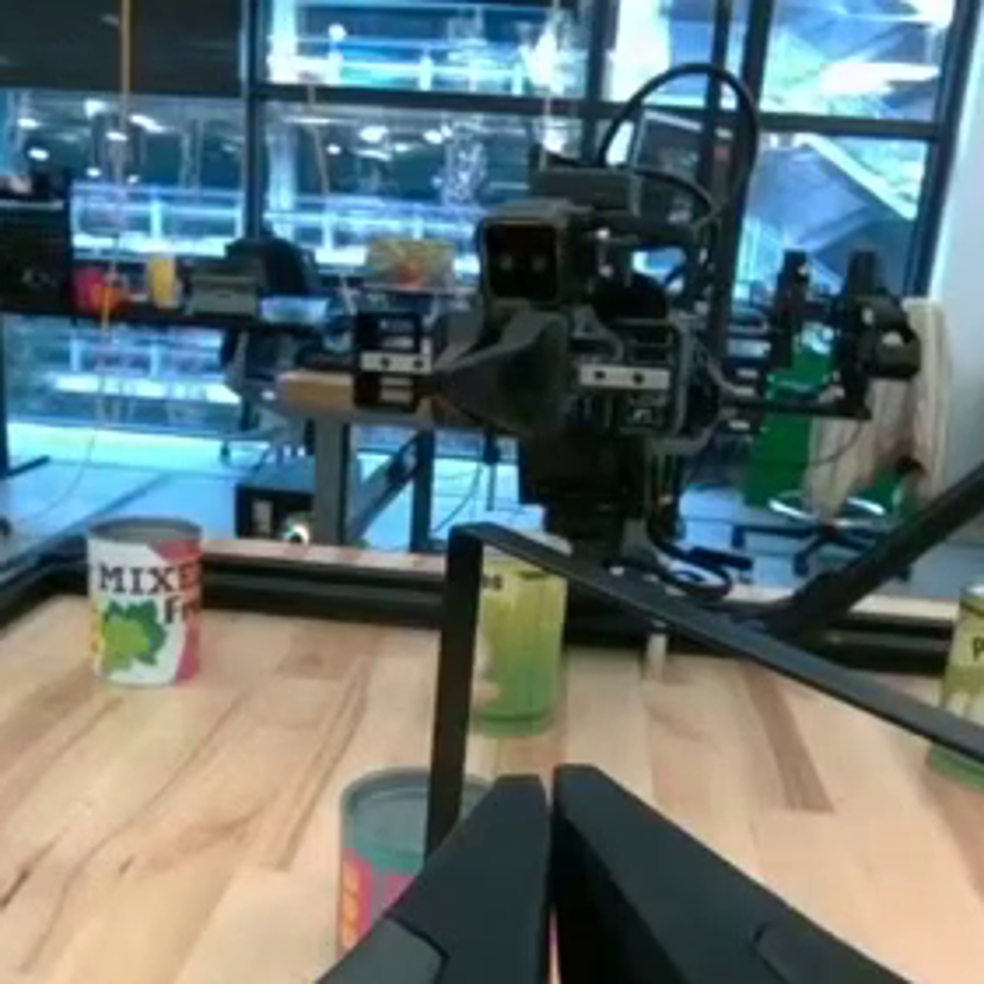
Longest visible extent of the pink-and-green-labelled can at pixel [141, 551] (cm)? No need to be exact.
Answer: Approximately 9 centimetres
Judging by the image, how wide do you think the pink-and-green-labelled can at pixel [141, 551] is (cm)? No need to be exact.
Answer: Approximately 6 centimetres
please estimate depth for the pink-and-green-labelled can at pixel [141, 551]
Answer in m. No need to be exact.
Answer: Approximately 0.64 metres
